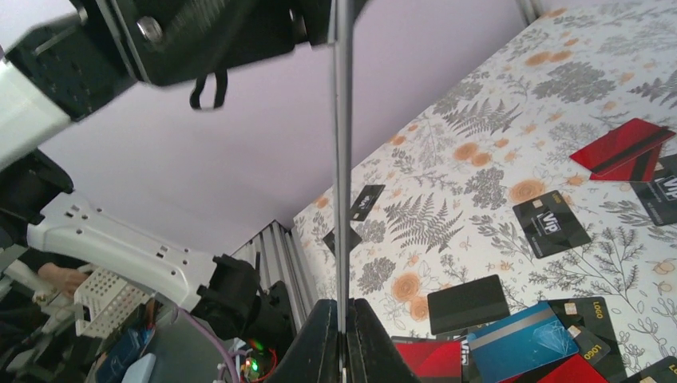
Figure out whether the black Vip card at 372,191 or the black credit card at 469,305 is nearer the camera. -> the black credit card
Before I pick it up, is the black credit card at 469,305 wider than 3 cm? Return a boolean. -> true
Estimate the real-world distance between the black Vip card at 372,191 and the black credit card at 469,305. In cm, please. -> about 30.5 cm
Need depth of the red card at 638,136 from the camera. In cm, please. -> about 39.1 cm
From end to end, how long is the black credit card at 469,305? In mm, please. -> about 83 mm
